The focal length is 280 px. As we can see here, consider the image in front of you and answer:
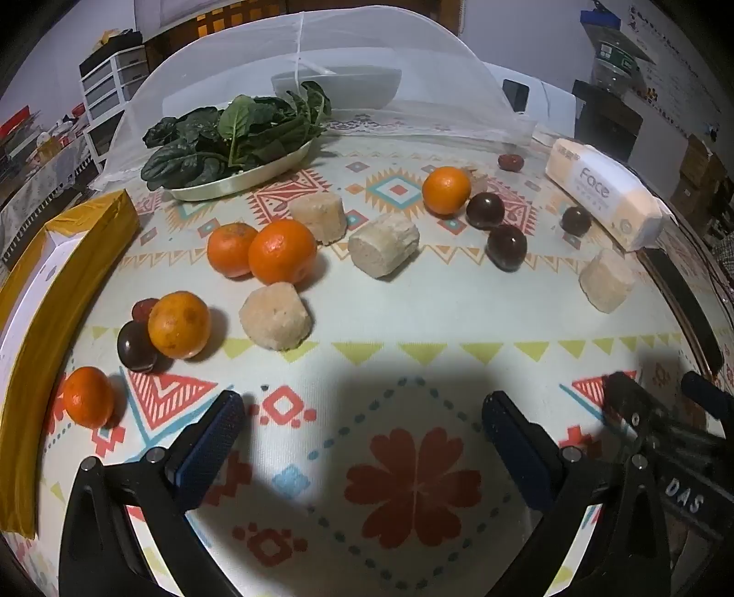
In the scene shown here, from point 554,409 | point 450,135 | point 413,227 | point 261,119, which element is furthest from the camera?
point 450,135

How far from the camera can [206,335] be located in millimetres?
117

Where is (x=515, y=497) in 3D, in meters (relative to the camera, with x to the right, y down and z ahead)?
(0.063, 0.077, 0.086)

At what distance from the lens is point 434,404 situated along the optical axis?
0.360ft

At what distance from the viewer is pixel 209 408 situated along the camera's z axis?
0.088m

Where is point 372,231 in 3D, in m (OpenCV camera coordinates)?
(0.004, -0.039, 0.134)

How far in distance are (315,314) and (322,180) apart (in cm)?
11.6

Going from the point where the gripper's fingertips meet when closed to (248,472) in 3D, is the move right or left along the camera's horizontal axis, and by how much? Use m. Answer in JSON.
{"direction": "left", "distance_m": 0.047}

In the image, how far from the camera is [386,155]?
0.695 ft

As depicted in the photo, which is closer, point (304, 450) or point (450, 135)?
point (304, 450)

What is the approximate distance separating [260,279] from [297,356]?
41 mm

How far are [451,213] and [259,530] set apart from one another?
0.201 m

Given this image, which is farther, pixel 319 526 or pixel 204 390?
pixel 204 390

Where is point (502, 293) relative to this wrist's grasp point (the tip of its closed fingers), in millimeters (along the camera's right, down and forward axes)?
(74, -44, 7)

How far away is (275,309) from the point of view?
0.114 meters

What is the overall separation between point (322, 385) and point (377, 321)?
38mm

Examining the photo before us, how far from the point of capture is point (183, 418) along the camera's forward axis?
0.104m

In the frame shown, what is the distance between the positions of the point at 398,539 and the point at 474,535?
1.21 inches

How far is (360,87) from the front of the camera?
0.249 meters

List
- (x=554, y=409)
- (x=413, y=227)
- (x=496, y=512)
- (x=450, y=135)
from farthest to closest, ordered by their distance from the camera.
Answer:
1. (x=450, y=135)
2. (x=413, y=227)
3. (x=554, y=409)
4. (x=496, y=512)

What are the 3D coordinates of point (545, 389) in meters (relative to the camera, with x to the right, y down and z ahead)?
(0.086, 0.037, 0.110)

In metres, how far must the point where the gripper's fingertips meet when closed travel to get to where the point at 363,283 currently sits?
0.050

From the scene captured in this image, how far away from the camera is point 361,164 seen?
0.204 m

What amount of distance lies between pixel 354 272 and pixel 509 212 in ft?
0.408

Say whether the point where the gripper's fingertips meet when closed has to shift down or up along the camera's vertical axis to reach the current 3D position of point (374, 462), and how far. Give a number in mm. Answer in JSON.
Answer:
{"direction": "down", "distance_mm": 23}

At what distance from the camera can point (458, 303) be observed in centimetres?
13.5
